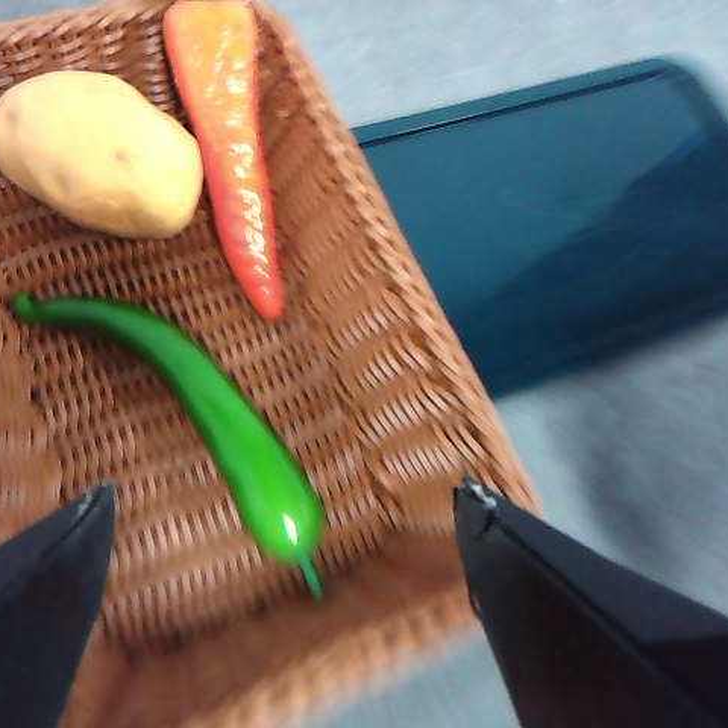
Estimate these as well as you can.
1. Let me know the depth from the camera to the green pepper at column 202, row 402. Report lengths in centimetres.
Roughly 27.7 centimetres from the viewpoint.
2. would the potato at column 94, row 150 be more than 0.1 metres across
No.
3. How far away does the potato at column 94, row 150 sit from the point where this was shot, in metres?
Looks like 0.286 metres.
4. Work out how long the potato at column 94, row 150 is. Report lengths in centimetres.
I make the potato at column 94, row 150 about 9.3 centimetres.
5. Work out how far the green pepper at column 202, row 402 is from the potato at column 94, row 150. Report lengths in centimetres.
Just about 11.4 centimetres.
